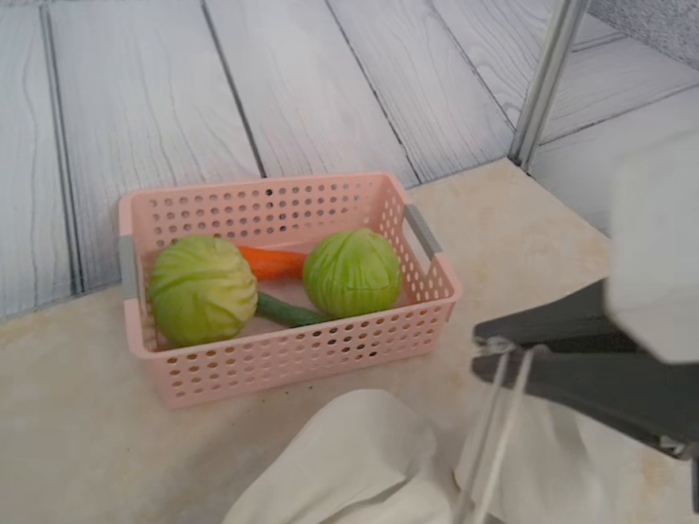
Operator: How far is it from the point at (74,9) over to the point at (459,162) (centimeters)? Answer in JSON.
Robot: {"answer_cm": 52.7}
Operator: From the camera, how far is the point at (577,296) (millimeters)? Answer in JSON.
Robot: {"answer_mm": 157}
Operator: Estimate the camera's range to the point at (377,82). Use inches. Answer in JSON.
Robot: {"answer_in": 26.2}
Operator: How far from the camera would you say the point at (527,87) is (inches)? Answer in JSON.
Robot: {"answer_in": 31.5}
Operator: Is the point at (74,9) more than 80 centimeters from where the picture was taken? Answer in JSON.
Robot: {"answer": false}
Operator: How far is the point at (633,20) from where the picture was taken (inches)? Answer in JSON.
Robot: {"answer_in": 28.5}
